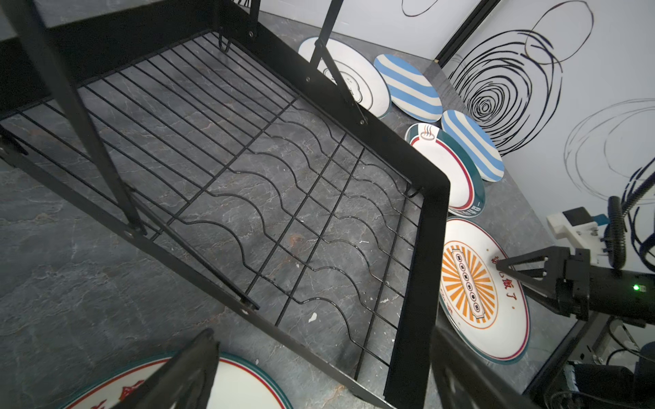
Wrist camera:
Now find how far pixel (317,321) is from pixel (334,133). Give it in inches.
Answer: From pixel (334,133) to pixel (317,321) it is 10.0 in.
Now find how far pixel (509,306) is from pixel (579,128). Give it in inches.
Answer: From pixel (579,128) to pixel (509,306) it is 17.3 in.
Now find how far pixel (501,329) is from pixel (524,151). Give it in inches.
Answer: From pixel (524,151) to pixel (501,329) it is 18.7 in.
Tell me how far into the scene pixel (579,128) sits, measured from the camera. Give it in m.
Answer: In camera coordinates, pixel (579,128) has a depth of 0.513 m.
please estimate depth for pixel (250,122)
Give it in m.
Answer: Seen from the camera, pixel (250,122) lies at a depth of 0.298 m.
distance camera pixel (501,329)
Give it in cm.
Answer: Pixel (501,329) lies at roughly 34.9 cm from the camera.
